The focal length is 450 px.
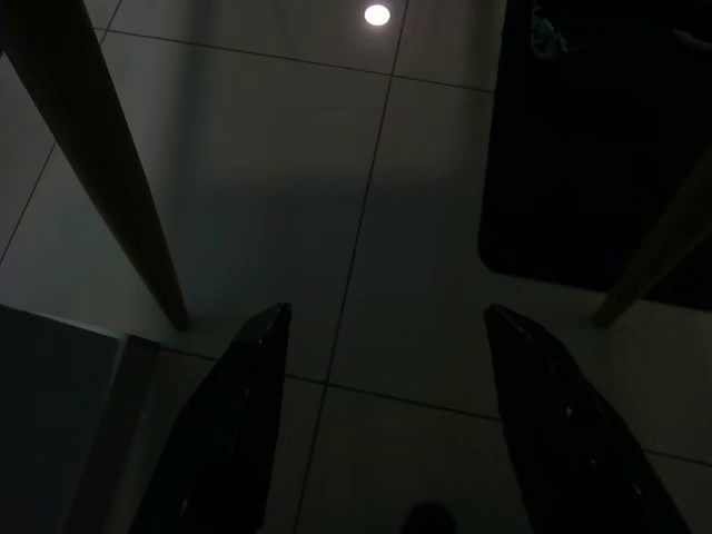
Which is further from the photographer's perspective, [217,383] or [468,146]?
[468,146]

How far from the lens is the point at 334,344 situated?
71.3cm

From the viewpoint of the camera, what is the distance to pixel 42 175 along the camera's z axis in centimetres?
80.0

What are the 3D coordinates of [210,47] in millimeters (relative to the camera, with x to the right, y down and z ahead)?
(-290, -436, 879)

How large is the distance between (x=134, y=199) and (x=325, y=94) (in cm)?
53.7

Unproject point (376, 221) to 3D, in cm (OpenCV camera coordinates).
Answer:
(3.5, -7.8, 77.8)

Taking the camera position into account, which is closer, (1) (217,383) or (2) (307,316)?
(1) (217,383)

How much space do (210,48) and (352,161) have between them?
0.377 m

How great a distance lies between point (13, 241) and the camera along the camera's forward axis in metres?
0.769

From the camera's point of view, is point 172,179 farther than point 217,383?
Yes

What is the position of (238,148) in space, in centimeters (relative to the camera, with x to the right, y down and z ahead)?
(-21.7, -21.8, 81.9)

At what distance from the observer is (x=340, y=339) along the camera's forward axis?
714mm

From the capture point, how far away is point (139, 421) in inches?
26.86

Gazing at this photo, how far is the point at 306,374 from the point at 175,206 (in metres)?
0.376

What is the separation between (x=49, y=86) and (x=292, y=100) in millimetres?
610

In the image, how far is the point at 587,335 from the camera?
71.6cm

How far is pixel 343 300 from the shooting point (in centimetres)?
73.5

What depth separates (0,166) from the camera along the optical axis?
807 mm

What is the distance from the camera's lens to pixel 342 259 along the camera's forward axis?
0.756m

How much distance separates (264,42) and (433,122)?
37.6cm

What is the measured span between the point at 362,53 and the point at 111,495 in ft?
2.872
